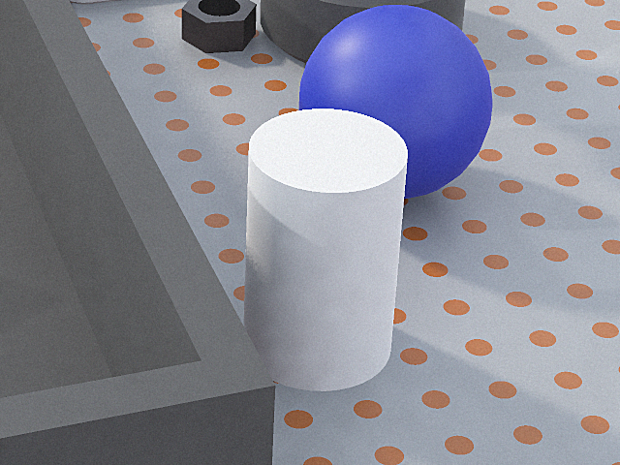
[request] Could you estimate how far the nut at 219,24 is from the camera?
(A) 117.2 cm
(B) 71.6 cm
[reply] (B)
[request] Report the point-to-point distance between the nut at 219,24 and the cylinder at 323,246.
(A) 21.3 cm
(B) 10.2 cm
[reply] (A)
[request] Which of these is closer to the viewer: the cylinder at 323,246 or the surface at 251,431?
(A) the cylinder at 323,246
(B) the surface at 251,431
[reply] (B)
[request] How far do you reckon the surface at 315,164 is from the ball at 407,87?
(A) 16.7 cm
(B) 8.3 cm
(C) 33.4 cm
[reply] (B)
[request] Depth check: is the surface at 177,88 in front of the ball at 407,87 from the camera's point of view?
(A) Yes
(B) No
[reply] (B)
[request] Are the camera and the surface at 374,317 separated by more than 30 cm?
(A) No
(B) Yes
[reply] (B)
[request] Is the gap between the camera and the surface at 315,164 smaller than 90 cm?
(A) No
(B) Yes
[reply] (B)
[request] In the actual world, the surface at 251,431 is how far from the surface at 177,88?
(A) 59.9 cm
(B) 128.9 cm
(C) 27.8 cm
[reply] (C)
